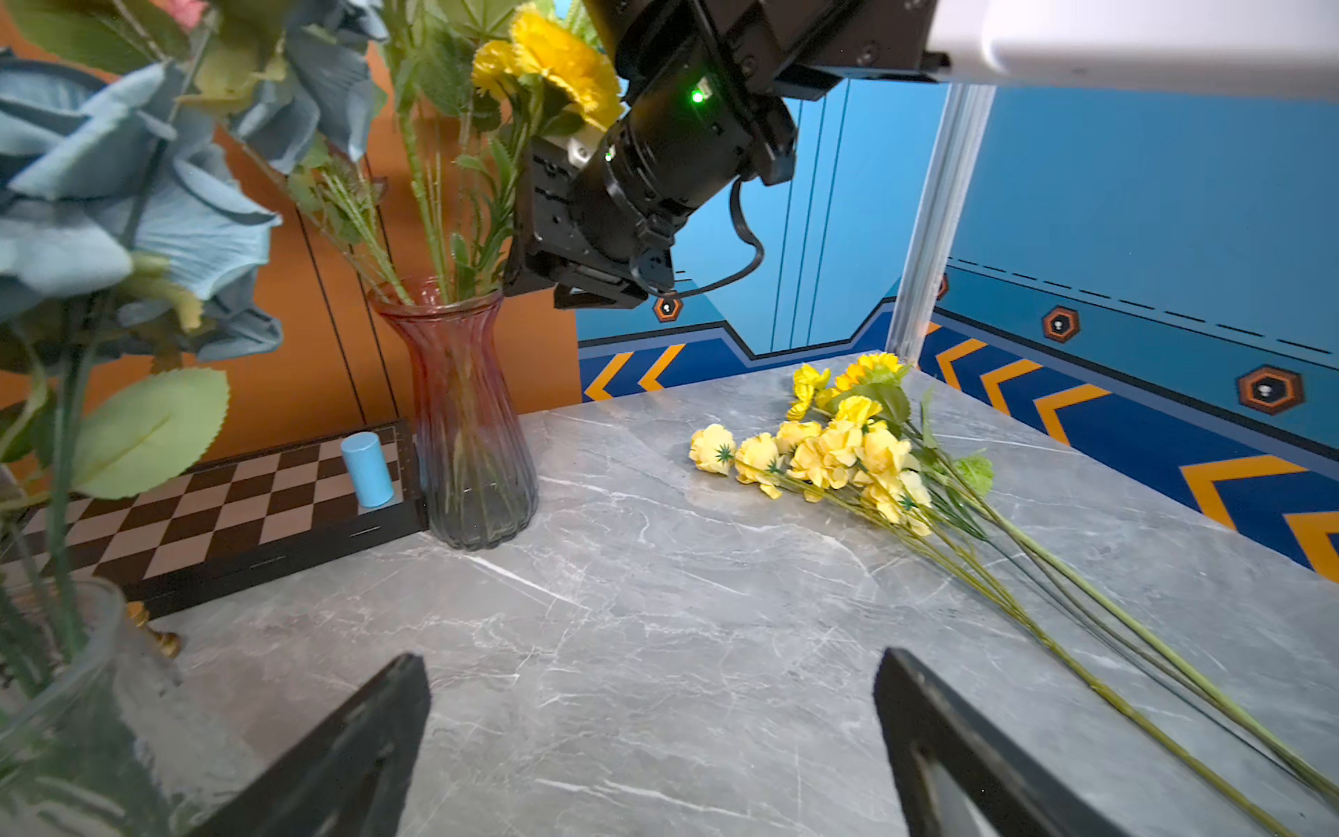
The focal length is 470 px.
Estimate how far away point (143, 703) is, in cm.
14.2
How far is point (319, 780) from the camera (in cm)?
6.4
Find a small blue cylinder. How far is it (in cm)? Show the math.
Location: (360, 448)
Edges: (357, 433), (378, 506)
Span in pixels = sqrt((378 - 357)**2 + (506 - 433)**2) = 76 px
Physical span ~ 6.4 cm
Distance from the camera = focal length * physical span / span in pixels = 470 * 6.4 / 76 = 39.6 cm
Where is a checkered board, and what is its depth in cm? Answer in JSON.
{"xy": [253, 518], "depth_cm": 40.8}
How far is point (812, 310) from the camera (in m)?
0.77
